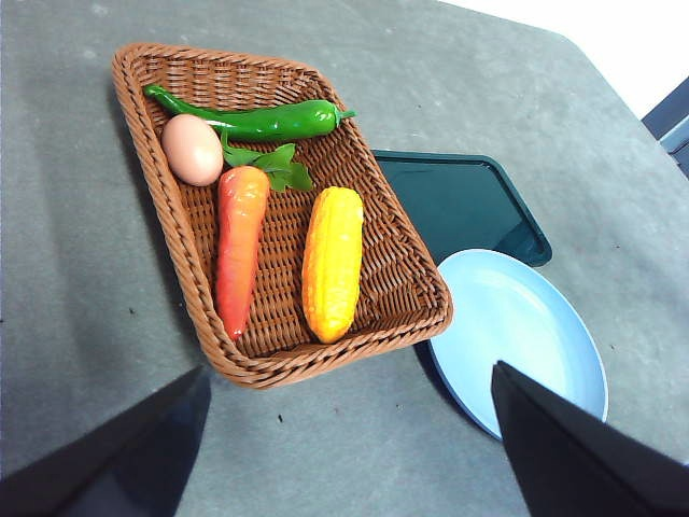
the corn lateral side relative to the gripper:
left
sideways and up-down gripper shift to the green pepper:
8.3cm left / 3.5cm up
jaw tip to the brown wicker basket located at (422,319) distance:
24.6cm
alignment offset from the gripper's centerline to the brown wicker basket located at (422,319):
5.1cm right / 9.8cm down
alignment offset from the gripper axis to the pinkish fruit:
12.3cm left / 1.9cm up
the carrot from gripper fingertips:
24.7cm
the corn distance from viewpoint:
36.3cm
